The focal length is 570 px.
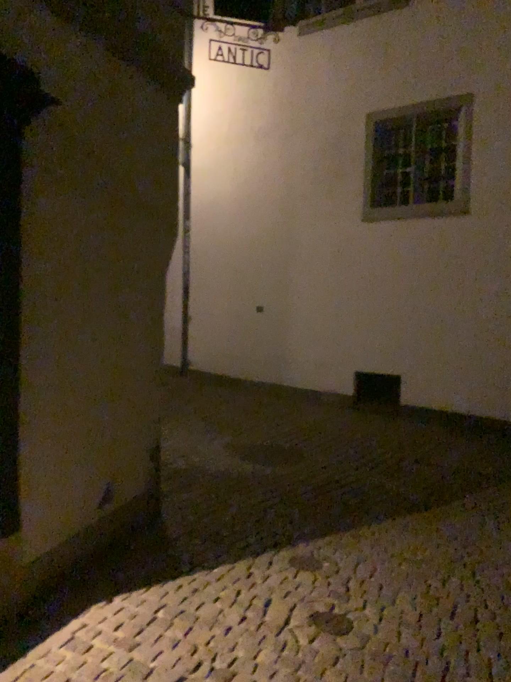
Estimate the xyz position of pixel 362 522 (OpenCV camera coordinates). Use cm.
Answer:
(72, 127, 387)

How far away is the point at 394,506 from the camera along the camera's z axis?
418 cm

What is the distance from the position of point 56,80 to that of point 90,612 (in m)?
2.47

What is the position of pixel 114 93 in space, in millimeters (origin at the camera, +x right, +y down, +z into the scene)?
(-773, -1326, 3168)

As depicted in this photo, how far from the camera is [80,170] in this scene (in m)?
2.93

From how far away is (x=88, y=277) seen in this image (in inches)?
119

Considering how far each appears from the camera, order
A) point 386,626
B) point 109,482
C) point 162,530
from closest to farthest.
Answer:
point 386,626, point 109,482, point 162,530

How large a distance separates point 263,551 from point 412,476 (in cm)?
190

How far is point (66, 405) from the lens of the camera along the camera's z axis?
291 centimetres

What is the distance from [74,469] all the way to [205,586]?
90cm

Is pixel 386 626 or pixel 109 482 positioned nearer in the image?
pixel 386 626

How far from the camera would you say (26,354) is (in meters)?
2.63

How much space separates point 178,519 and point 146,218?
1.94 metres

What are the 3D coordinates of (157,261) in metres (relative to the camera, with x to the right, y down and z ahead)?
(-0.62, -0.46, 3.65)

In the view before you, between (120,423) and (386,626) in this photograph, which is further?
(120,423)

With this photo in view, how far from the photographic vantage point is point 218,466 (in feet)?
15.6

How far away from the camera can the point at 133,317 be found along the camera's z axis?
3.50 m

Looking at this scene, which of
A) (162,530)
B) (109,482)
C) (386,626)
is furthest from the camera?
(162,530)

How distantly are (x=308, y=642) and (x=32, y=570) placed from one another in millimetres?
1328

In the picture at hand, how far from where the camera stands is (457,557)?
135 inches

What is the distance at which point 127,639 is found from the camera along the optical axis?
8.03 feet

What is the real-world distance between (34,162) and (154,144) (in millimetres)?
1075
